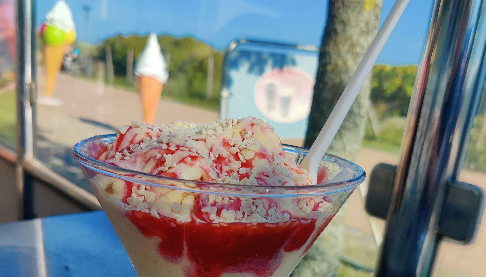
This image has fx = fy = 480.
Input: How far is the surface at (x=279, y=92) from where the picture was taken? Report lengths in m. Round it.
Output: 4.2m
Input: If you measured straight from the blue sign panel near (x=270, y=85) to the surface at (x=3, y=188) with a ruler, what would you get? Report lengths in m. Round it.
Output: 3.6m
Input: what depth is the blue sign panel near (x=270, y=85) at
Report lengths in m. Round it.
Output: 4.2m
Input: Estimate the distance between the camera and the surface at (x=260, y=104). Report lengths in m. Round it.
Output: 4.2m
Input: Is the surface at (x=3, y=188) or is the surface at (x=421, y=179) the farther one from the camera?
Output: the surface at (x=3, y=188)
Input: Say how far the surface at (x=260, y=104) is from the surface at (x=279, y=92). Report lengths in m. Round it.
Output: 0.2m
